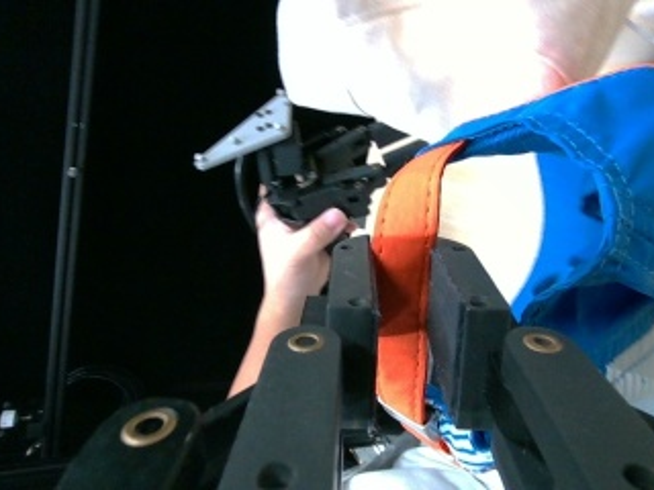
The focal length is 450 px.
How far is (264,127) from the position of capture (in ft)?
1.078

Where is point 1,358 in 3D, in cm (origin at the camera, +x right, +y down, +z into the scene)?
(-76.3, 26.7, 110.0)

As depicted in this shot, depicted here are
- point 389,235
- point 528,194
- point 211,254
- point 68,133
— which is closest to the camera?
point 389,235

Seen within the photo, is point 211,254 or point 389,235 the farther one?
point 211,254

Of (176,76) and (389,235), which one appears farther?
(176,76)

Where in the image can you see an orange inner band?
(399,307)

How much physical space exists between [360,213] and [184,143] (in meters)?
0.864

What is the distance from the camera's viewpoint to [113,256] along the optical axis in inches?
44.09

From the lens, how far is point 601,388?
0.057m

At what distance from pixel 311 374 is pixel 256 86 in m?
1.150

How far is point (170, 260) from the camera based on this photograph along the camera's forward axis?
117.9 cm

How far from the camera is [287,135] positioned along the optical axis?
0.335 m

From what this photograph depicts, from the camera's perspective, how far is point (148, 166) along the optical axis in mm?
1086

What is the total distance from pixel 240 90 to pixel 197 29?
16.0cm

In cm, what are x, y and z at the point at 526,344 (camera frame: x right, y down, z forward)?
(3.2, 1.6, 6.9)

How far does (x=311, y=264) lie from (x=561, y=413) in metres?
0.318

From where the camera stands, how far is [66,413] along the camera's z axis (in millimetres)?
1192

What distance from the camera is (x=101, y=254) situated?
1107 millimetres
